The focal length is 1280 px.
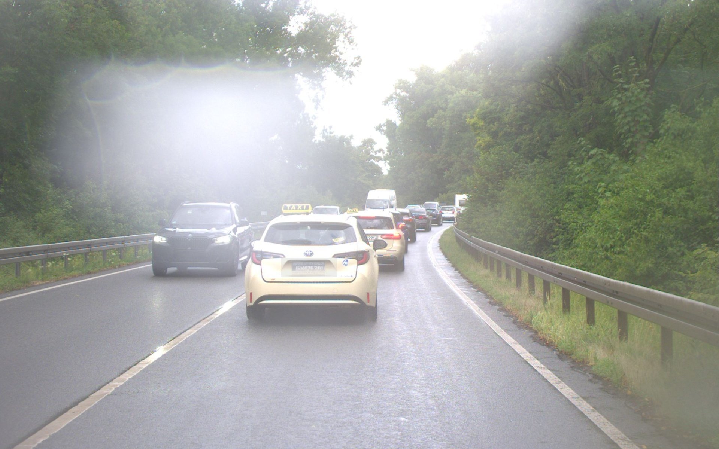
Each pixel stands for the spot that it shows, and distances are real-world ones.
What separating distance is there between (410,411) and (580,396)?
1.65m

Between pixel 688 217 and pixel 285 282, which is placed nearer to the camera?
pixel 285 282

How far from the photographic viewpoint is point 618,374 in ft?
36.0

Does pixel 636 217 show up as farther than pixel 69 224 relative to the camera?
No

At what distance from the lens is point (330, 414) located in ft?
31.4

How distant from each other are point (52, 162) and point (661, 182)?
23.7 meters

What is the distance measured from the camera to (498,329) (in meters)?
16.5

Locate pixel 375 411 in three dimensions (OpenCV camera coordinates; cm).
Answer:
(13, 144, 968)

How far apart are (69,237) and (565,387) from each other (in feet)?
81.5

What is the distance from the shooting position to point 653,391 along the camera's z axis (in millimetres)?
10066

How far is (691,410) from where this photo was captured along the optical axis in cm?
918

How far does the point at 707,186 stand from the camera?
21.3 m

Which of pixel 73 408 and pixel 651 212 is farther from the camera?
pixel 651 212

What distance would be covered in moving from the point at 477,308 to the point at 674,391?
31.6ft

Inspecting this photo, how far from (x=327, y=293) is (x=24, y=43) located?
71.0ft

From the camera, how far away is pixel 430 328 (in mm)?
16425

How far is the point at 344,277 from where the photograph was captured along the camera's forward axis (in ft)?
52.9

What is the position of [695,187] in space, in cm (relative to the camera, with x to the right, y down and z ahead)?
(578, -56, 2190)

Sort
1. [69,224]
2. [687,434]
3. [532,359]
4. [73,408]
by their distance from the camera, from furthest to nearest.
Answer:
[69,224]
[532,359]
[73,408]
[687,434]

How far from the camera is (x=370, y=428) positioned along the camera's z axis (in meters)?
8.89

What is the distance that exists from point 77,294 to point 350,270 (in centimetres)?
800

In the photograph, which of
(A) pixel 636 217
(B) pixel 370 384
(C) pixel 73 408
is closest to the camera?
(C) pixel 73 408

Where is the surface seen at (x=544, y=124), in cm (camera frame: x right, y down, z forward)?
(847, -430, 5805)
